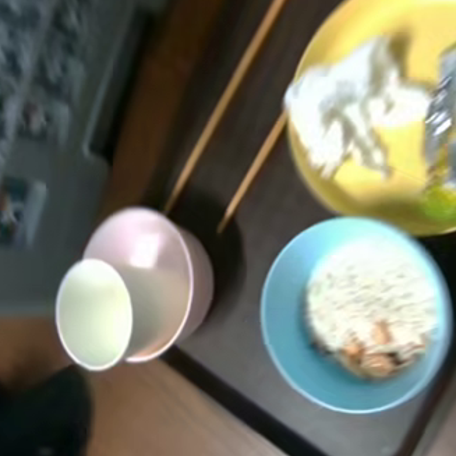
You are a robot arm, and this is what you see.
* **tool-frame planar TCP move to the yellow plate at column 426, row 16:** right by 95mm, up by 81mm
* **measured fingertip distance to the blue bowl at column 342, row 392:** 221mm
* **depth to the yellow plate at column 426, row 16:** 313mm
